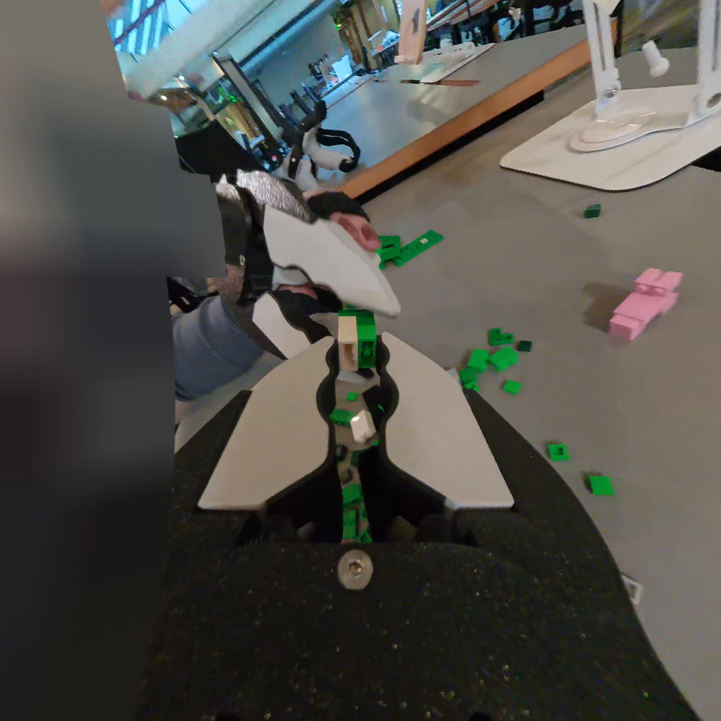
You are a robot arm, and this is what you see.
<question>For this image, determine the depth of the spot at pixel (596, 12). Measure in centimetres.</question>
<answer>I'd estimate 32.2 cm.</answer>
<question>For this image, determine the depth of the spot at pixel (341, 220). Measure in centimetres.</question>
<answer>I'd estimate 16.8 cm.</answer>
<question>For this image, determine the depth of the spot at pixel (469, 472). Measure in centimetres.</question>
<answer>I'd estimate 7.0 cm.</answer>
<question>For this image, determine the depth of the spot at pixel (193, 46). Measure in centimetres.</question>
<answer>I'd estimate 482.8 cm.</answer>
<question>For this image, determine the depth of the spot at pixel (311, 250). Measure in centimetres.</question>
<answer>I'd estimate 14.2 cm.</answer>
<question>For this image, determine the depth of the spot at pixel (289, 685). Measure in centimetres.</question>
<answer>I'd estimate 3.9 cm.</answer>
